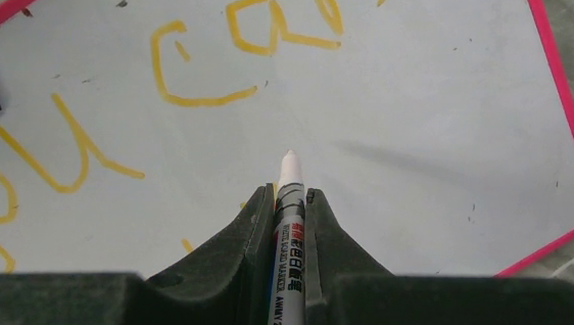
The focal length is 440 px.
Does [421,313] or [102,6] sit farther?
[102,6]

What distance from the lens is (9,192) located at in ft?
0.70

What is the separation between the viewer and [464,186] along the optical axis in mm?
245

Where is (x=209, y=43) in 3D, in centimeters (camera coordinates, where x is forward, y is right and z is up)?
(19.4, -3.4, 5.2)

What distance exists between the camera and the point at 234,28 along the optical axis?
0.19 metres

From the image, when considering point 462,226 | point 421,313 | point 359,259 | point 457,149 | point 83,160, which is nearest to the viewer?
point 421,313

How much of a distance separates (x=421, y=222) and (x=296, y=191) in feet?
0.43

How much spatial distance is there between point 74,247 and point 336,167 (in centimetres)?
14.0

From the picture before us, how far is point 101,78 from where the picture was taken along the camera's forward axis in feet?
0.64

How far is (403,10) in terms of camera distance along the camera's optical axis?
0.20 meters

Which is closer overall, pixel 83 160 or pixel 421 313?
pixel 421 313

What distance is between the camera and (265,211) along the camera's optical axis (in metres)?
0.12

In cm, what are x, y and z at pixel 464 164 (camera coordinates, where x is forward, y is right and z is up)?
(23.9, 9.7, -0.1)

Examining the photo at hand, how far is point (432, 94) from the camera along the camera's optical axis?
0.22 m

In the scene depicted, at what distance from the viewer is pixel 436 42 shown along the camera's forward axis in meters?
0.21

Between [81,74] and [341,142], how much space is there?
124 millimetres

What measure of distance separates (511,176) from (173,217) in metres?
0.19

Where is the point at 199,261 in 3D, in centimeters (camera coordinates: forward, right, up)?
(8.7, -1.7, -1.9)

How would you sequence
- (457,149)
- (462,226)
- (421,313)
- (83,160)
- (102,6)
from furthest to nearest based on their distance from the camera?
1. (462,226)
2. (457,149)
3. (83,160)
4. (102,6)
5. (421,313)

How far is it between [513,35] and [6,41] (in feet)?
0.75

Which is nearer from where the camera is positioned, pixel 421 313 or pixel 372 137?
pixel 421 313

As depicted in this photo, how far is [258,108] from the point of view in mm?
211
